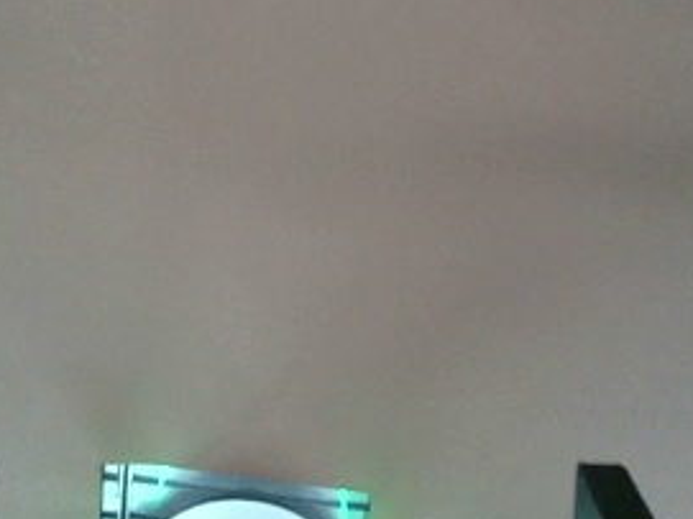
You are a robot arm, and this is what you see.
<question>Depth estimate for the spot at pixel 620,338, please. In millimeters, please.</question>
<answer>Looks like 658mm.</answer>
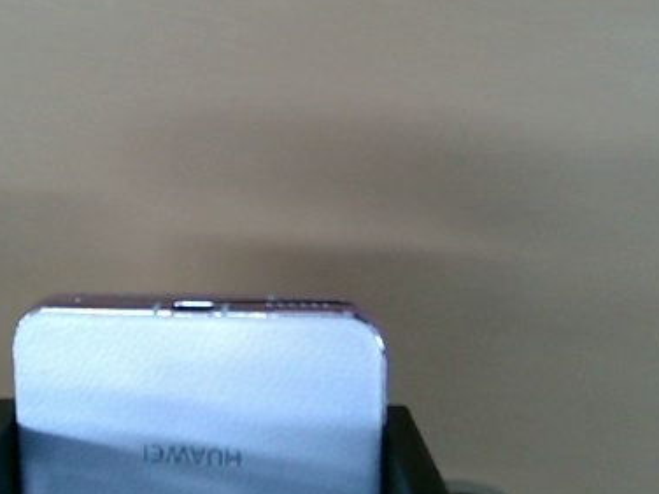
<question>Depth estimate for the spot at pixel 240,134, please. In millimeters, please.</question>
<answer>Looks like 254mm.</answer>
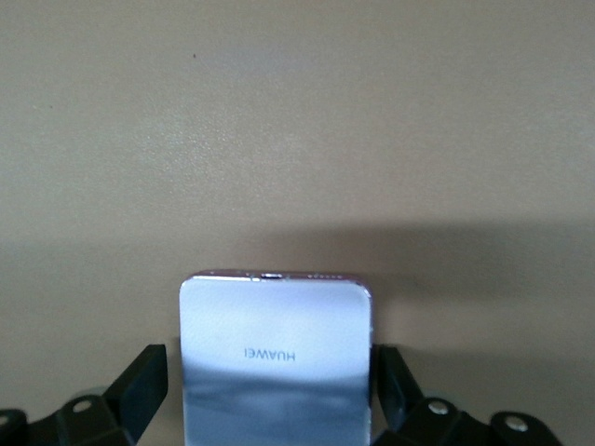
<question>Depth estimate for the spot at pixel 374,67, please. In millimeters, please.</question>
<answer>Looks like 144mm.</answer>
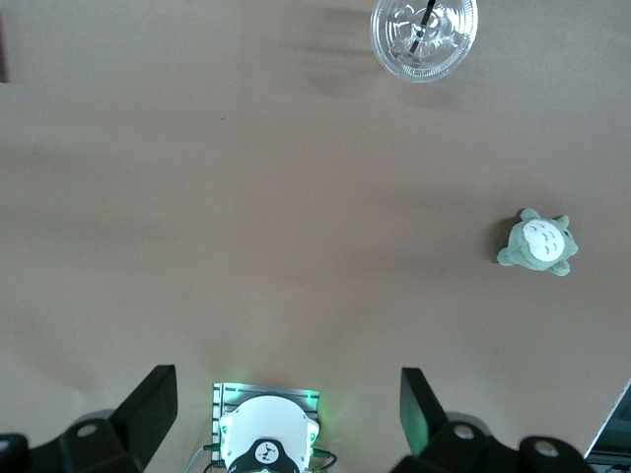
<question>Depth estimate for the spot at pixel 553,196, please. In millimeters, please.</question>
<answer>Looks like 562mm.</answer>
